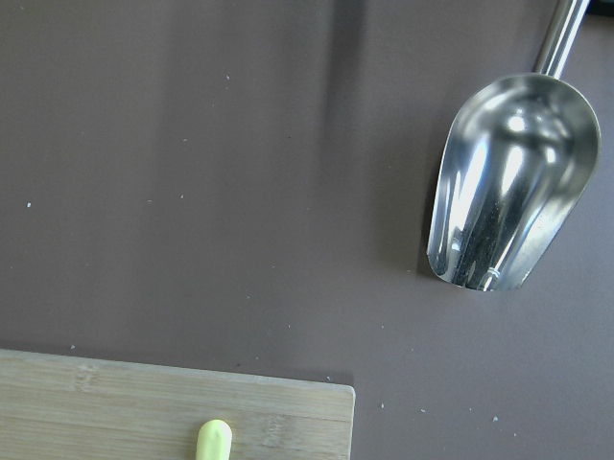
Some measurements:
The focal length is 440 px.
Query: Give me the range from the camera to the spot at pixel [126, 418]. Use inches. Roughly is fine.
Result: Around 12 inches.
Query: How far is the scoop seen at [509, 182] from me, looking through this camera in inches? Roughly is fine. Write "absent" for anything that's not in the picture.
Result: Around 12 inches.
